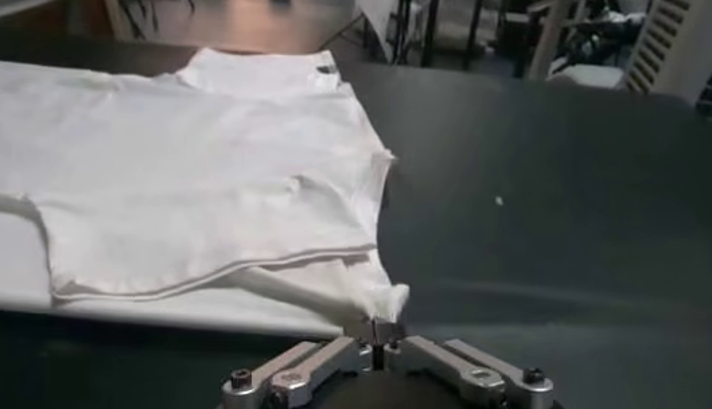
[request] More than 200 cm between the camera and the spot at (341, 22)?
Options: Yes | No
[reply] Yes
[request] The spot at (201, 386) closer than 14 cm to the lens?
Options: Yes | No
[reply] No
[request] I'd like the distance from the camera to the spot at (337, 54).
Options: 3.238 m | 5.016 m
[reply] 3.238 m
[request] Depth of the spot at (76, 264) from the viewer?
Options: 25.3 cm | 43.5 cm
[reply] 25.3 cm
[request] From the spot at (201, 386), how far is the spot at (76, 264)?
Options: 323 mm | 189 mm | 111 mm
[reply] 111 mm
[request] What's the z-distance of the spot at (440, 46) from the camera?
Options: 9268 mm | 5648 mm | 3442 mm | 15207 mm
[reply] 3442 mm
